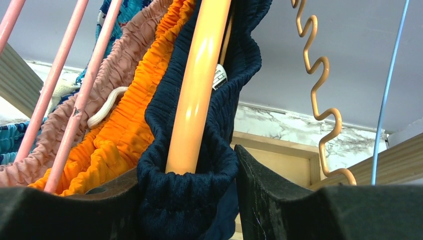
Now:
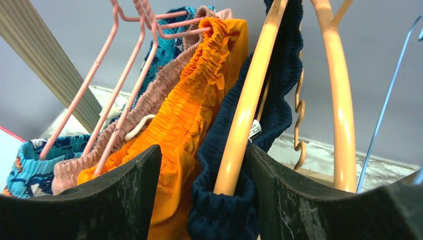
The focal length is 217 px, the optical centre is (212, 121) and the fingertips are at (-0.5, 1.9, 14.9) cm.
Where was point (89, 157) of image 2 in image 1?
[30, 162]
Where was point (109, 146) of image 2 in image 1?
[67, 138]
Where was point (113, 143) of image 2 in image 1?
[74, 132]
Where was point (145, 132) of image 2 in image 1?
[116, 112]
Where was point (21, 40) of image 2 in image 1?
out of view
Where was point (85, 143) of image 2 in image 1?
[21, 137]
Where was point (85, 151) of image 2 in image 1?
[21, 151]
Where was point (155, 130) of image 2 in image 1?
[131, 108]
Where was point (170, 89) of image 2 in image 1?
[145, 50]
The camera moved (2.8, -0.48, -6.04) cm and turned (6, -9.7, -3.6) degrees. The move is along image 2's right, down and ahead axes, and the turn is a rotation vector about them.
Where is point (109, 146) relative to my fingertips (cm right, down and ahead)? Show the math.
Same point in image 1: (67, 138)
Lens distortion: small
Without the rotation = (67, 138) rotated by (-6, 9.7, 3.6) degrees = (113, 151)
Parallax in y = 151 - 146 = 5 px, too small to triangulate
Depth by eye ≈ 18.8 cm
Right of the camera = (x - centre x) × depth / focal length = (109 - 212) × 18.8 / 217 = -8.9 cm
Down from the camera = (y - centre y) × depth / focal length = (146 - 121) × 18.8 / 217 = 2.2 cm
Offset = (right, down, depth) - fingertips = (-8.9, 2.2, 18.8) - (-0.5, 1.9, 14.9) = (-8.4, 0.3, 3.9) cm
Between the fingers? no
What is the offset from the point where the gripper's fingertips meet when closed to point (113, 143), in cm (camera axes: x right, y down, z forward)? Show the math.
Same point in image 1: (74, 132)
Lens distortion: small
Without the rotation = (74, 132) rotated by (-6, 9.7, 3.6) degrees = (119, 146)
Parallax in x = 119 - 113 = 6 px, too small to triangulate
Depth by eye ≈ 19.5 cm
Right of the camera = (x - centre x) × depth / focal length = (113 - 212) × 19.5 / 217 = -8.9 cm
Down from the camera = (y - centre y) × depth / focal length = (143 - 121) × 19.5 / 217 = 2.0 cm
Offset = (right, down, depth) - fingertips = (-8.9, 2.0, 19.5) - (-0.5, 1.9, 14.9) = (-8.4, 0.1, 4.6) cm
Between the fingers? no
